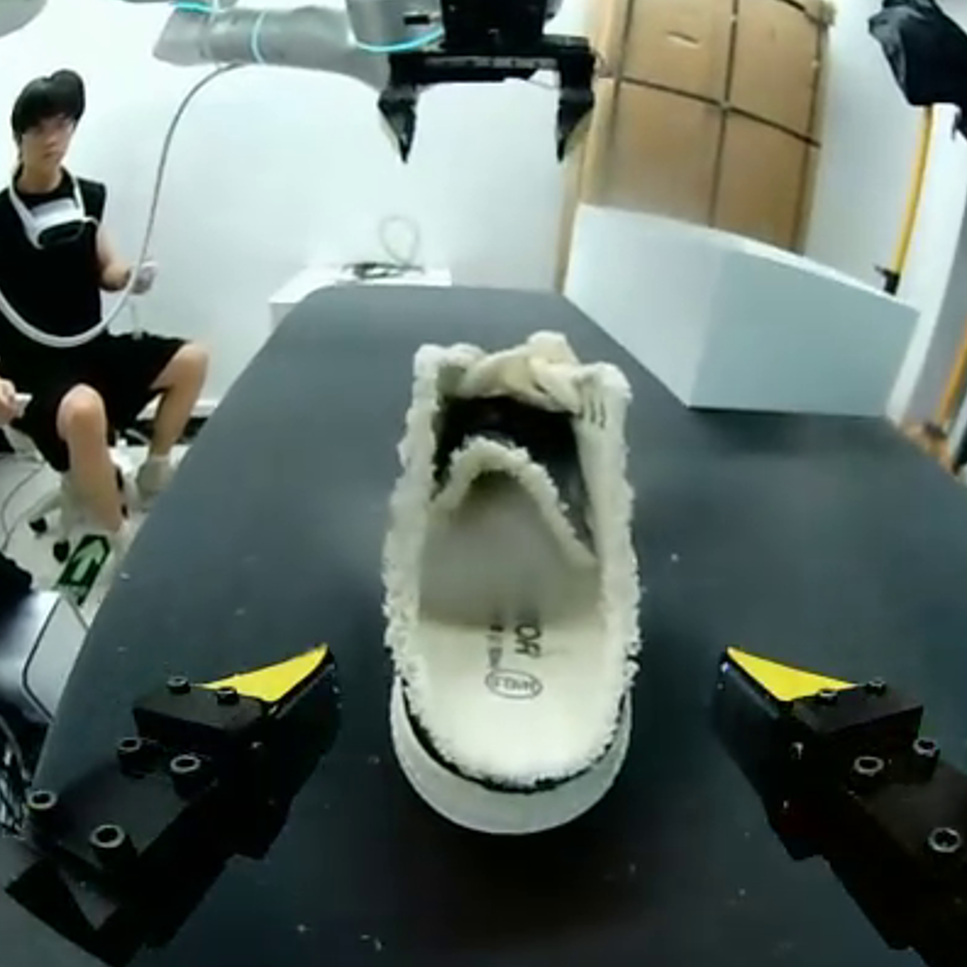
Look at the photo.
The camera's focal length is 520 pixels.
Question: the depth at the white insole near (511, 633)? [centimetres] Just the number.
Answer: 16.9

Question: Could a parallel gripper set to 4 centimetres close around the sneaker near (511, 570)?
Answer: No.

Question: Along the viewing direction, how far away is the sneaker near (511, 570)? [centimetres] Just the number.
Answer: 18.1

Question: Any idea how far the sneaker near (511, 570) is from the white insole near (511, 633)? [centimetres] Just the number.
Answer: 2.3

